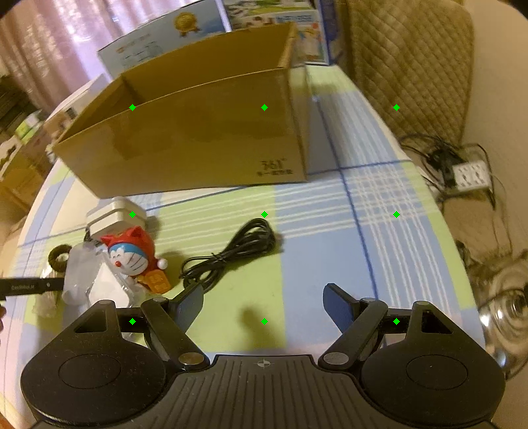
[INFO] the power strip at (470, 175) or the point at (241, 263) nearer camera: the point at (241, 263)
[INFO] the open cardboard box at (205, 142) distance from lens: 223 mm
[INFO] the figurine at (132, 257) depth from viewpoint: 188 mm
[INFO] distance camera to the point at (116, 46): 339 mm
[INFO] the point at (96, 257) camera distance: 276 mm
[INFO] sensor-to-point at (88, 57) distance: 960 mm
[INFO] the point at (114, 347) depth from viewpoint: 55 mm
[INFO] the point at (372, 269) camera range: 190 mm
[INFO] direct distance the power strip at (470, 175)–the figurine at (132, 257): 742 mm
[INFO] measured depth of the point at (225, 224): 255 mm
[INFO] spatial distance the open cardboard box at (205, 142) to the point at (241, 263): 120 mm
